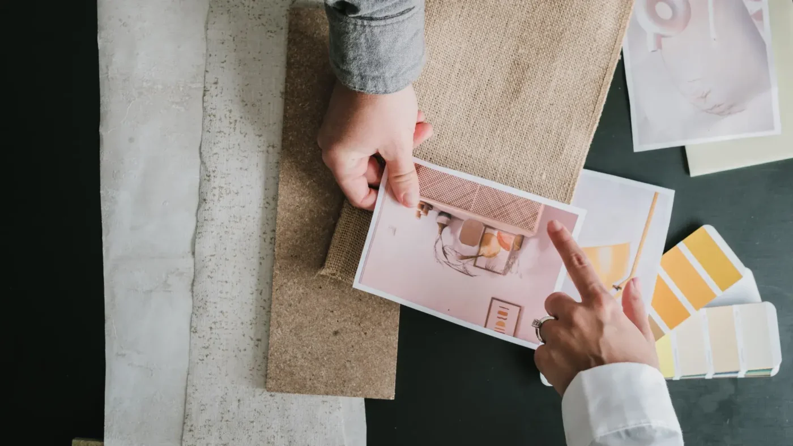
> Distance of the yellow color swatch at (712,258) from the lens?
About 17.0 inches.
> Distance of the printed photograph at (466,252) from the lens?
About 16.9 inches.
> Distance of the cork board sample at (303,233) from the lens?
About 17.4 inches.
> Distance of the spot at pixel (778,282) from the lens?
About 17.0 inches.
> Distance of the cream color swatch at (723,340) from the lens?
About 16.9 inches.
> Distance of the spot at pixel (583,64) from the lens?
About 17.1 inches.
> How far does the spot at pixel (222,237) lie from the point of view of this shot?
It's about 17.8 inches away.
